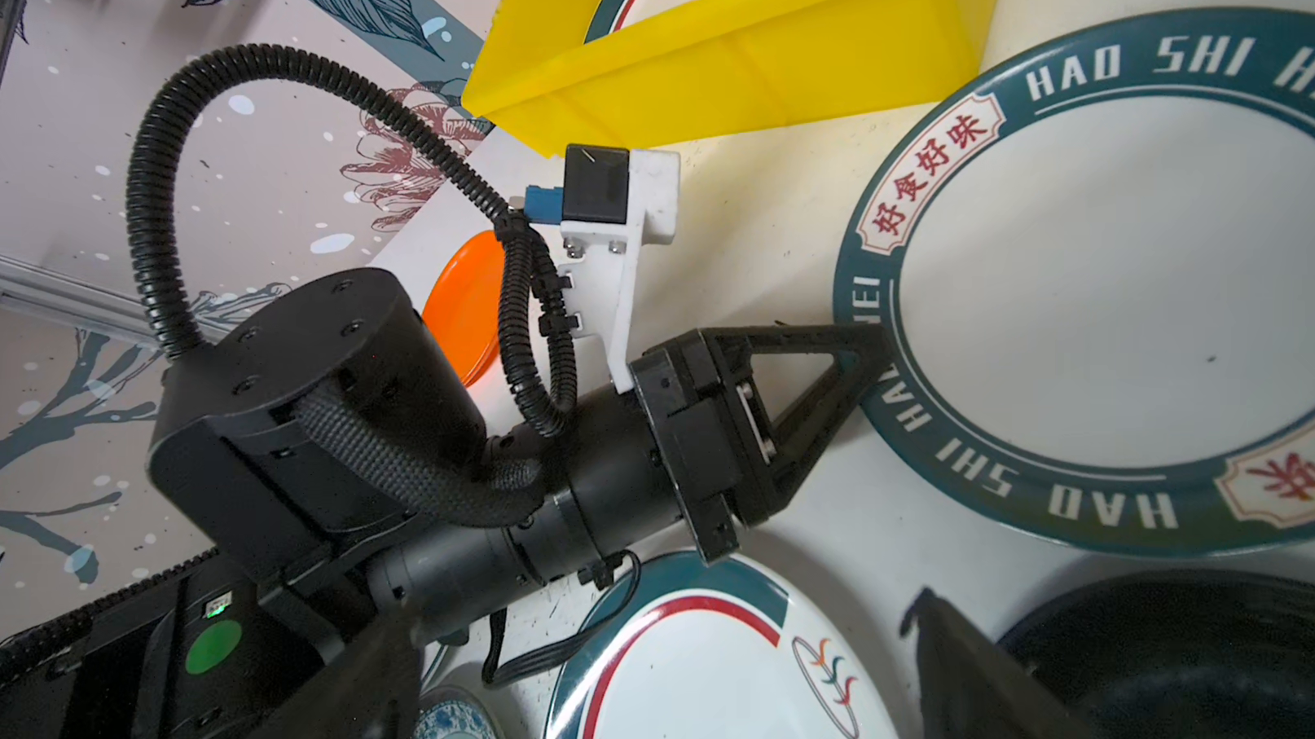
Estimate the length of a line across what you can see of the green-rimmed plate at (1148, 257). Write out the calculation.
Physical span: about 18.0 cm
Edge pixels: (1144, 15), (1144, 553)
Span in the image = 553 - 15 = 538 px
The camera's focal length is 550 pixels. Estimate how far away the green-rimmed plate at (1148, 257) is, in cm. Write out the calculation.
Distance from the camera = focal length * physical span / span in the image = 550 * 18.0 / 538 = 18.4 cm
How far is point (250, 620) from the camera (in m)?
0.17
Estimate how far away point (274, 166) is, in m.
0.66
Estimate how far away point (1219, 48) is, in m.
0.19
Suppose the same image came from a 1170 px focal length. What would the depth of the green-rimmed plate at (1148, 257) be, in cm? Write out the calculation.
Distance from the camera = focal length * physical span / span in the image = 1170 * 18.0 / 538 = 39.1 cm
